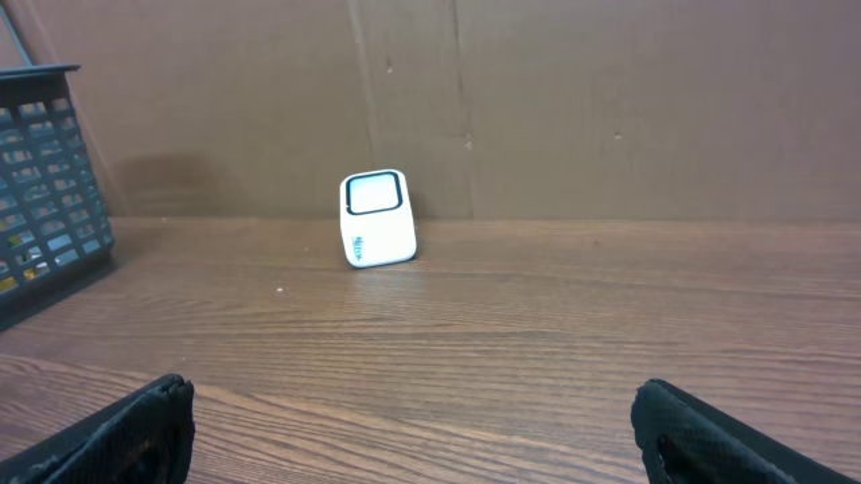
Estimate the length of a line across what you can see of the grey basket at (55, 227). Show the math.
Real size ~ 26.6 cm
Opposite edges: (56, 66), (56, 278)
Size in the image = 278 - 66 = 212 px
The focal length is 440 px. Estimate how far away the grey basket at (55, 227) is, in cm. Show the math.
Depth = focal length * real size / size in the image = 440 * 26.6 / 212 = 55.2 cm
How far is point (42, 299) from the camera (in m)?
0.553
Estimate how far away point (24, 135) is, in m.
0.511
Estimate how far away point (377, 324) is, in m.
0.440
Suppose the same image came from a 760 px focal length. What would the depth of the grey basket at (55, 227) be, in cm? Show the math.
Depth = focal length * real size / size in the image = 760 * 26.6 / 212 = 95.4 cm
